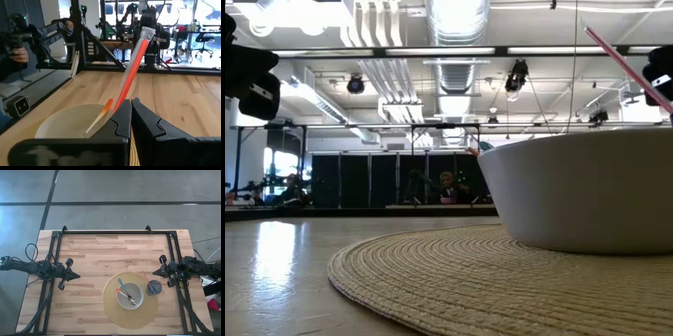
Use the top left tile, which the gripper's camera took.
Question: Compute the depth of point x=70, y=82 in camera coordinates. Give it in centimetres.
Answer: It's 66.9 centimetres away.

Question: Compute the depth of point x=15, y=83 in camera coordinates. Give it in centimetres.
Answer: It's 299.1 centimetres away.

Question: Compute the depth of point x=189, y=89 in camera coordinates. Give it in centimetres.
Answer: It's 56.0 centimetres away.

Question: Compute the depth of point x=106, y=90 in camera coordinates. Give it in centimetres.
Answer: It's 58.6 centimetres away.

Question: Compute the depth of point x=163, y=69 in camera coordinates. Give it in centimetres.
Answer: It's 73.2 centimetres away.

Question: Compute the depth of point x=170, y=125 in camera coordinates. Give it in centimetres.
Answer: It's 6.7 centimetres away.

